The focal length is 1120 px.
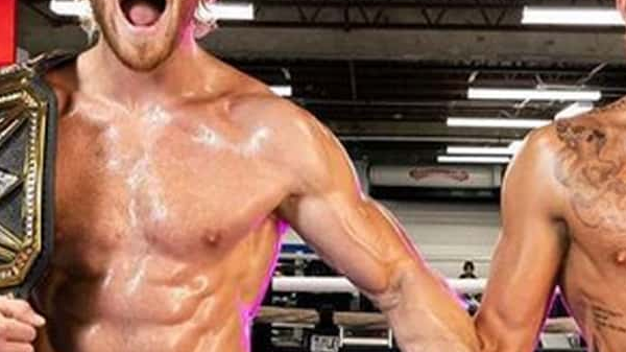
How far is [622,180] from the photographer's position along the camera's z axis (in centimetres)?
185

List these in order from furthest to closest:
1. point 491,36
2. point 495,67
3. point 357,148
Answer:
point 357,148, point 495,67, point 491,36

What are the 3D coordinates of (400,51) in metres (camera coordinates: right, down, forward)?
(1.03, -1.47, 13.18)

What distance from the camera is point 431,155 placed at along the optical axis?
24.7 metres

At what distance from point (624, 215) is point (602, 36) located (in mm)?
11264

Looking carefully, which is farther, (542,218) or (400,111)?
(400,111)

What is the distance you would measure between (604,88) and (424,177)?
786cm

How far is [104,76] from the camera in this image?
74.5 inches

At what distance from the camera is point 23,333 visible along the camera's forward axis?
148 centimetres

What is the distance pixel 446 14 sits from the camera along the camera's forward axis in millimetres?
13659

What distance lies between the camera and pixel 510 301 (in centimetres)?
189

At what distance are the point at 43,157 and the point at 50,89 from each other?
134 millimetres

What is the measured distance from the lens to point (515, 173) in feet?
6.37

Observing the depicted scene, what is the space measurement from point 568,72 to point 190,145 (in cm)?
1429

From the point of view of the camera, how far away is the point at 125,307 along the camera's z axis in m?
1.77

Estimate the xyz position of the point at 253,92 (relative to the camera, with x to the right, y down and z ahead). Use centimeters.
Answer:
(-10, -14, 193)

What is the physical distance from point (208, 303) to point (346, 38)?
11597 millimetres

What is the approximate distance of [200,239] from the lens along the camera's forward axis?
1.80 m

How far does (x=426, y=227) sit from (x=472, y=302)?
1993 cm

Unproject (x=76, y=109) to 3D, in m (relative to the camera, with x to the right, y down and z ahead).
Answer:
(-0.39, -0.11, 1.89)

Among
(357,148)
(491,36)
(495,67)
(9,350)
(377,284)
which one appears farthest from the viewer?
(357,148)

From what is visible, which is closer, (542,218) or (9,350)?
(9,350)

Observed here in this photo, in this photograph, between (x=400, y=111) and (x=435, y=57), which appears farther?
(x=400, y=111)
